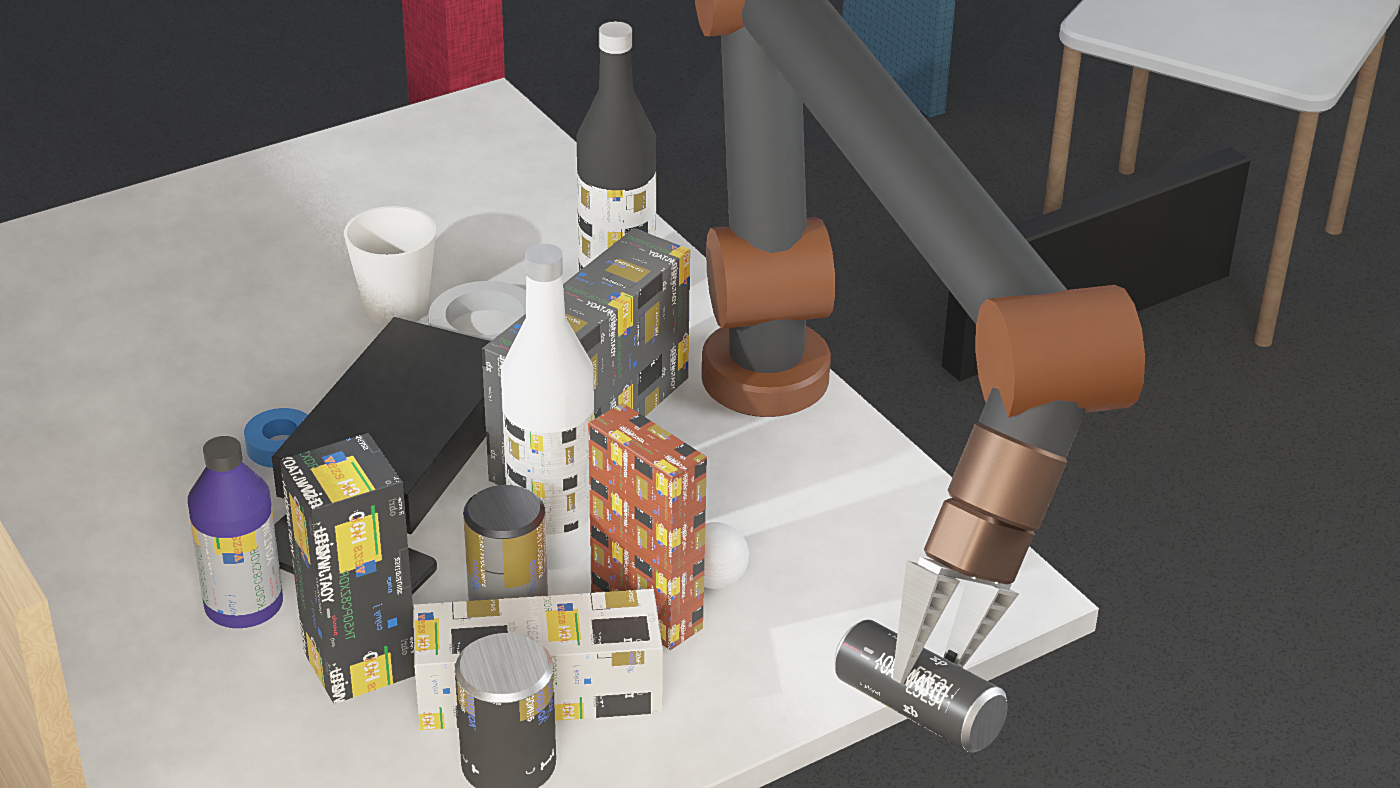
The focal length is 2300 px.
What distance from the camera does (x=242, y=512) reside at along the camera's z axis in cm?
184.6

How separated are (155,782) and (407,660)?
21.9cm

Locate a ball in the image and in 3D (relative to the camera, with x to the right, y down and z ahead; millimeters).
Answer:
(723, 555), at (20, 135, 1925)

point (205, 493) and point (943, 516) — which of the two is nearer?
point (943, 516)

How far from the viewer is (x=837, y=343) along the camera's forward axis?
368.2 cm

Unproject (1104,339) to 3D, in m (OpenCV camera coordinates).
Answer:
(0.297, -0.040, 1.688)

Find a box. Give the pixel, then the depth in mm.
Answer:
[648,517], 1836 mm

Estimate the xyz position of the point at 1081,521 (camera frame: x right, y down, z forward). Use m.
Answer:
(0.554, 0.185, 3.342)

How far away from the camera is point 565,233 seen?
7.854ft

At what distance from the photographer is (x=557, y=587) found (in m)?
1.959

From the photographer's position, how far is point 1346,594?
10.581 feet

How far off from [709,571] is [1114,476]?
1617mm

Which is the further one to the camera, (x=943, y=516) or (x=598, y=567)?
(x=598, y=567)

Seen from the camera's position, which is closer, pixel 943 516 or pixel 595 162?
pixel 943 516

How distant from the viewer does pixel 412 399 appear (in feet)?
6.848

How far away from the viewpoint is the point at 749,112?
203.6 cm

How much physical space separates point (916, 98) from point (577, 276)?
229.4 cm

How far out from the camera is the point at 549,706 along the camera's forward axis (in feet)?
5.695

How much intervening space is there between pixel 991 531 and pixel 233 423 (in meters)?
0.781
